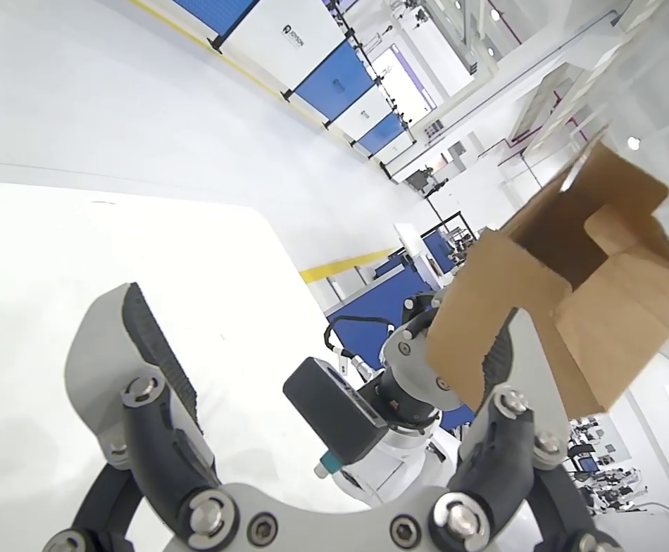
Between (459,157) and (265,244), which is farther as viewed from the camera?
(459,157)

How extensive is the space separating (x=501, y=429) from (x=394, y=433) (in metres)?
0.228

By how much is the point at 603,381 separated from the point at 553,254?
0.226 feet

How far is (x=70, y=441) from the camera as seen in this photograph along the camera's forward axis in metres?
0.256

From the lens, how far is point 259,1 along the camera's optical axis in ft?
9.825

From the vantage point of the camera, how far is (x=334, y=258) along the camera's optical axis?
2963mm

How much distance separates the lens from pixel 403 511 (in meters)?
0.058

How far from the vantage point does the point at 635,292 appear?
136mm

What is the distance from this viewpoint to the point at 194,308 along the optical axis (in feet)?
1.462

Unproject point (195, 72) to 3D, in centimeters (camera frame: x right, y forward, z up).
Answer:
(-107.1, 261.2, 156.5)

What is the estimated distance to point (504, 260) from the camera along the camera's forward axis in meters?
0.151

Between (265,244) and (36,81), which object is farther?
(36,81)

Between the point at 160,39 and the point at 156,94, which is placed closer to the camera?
the point at 156,94

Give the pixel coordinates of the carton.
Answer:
(568, 294)

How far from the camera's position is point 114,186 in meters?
1.386

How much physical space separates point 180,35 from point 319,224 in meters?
1.918

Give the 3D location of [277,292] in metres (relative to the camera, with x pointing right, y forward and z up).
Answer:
(-0.106, 0.623, -0.031)

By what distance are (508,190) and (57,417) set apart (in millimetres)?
7507
